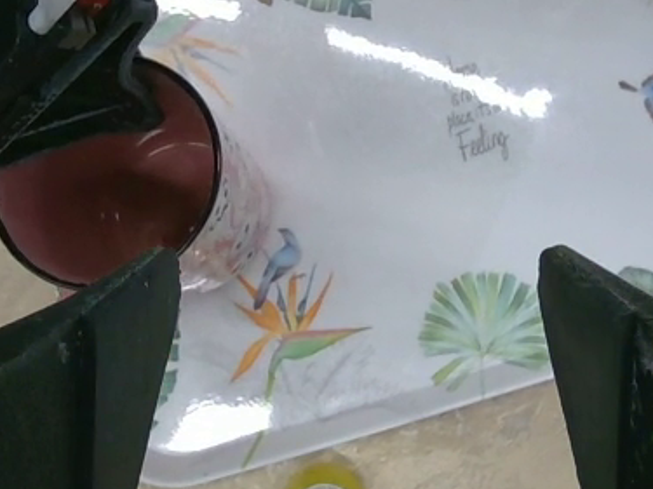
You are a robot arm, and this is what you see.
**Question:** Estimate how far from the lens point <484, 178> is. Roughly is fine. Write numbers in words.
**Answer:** Thirty-seven centimetres

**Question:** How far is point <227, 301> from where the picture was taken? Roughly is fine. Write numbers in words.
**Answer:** Thirty-seven centimetres

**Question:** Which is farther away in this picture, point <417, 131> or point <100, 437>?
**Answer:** Point <417, 131>

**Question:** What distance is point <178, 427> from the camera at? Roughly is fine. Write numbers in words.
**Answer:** Thirty-seven centimetres

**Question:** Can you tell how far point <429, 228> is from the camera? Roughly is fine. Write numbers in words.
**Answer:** Thirty-seven centimetres

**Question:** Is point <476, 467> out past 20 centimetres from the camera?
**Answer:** Yes

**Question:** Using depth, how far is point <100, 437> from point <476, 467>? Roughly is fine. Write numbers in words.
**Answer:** Thirty centimetres

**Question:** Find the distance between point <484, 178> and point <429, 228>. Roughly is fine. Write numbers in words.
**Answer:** Four centimetres

